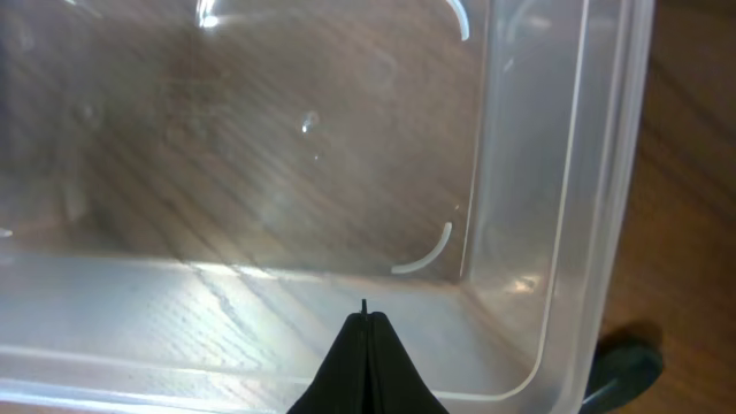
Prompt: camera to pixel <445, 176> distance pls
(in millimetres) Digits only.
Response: 189

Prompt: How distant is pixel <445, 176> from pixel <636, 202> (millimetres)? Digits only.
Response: 94

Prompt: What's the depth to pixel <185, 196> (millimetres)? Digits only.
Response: 200

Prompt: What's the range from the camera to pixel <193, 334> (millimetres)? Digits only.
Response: 207

